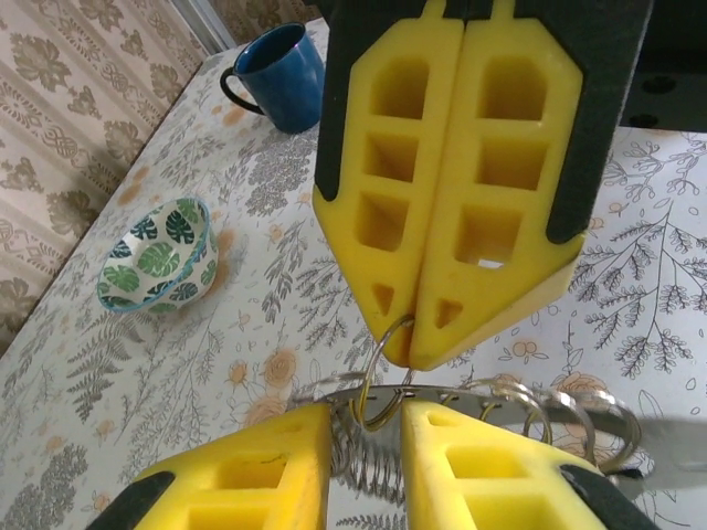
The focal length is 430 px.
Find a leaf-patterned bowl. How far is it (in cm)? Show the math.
Pixel: (160, 267)
Edges: (97, 293), (214, 235)
Size in pixels = √((214 - 97)² + (293 - 235)²) = 131 px
Physical size ≈ 11.8 cm
Depth = focal length × physical size / size in pixels = 430 × 11.8 / 131 = 38.7 cm
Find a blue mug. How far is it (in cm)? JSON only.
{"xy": [278, 66], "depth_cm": 42.7}
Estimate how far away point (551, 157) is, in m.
0.067
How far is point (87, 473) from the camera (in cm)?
33.9
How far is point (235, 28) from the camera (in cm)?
78.2
